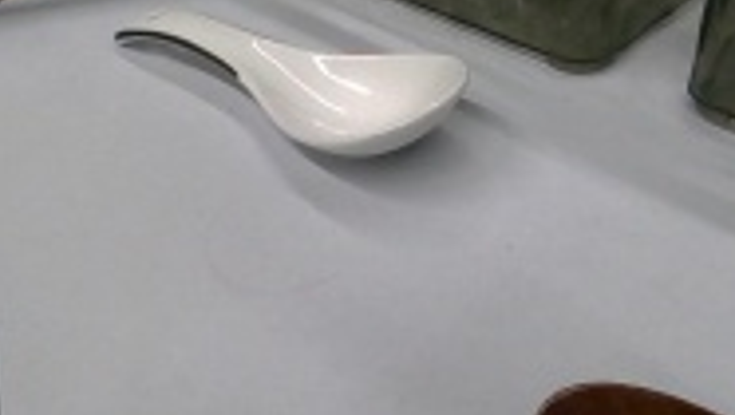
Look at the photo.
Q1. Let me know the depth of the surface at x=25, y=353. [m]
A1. 0.185 m

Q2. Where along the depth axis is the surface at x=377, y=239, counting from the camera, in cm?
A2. 20.0 cm

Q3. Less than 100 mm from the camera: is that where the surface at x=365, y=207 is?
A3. no

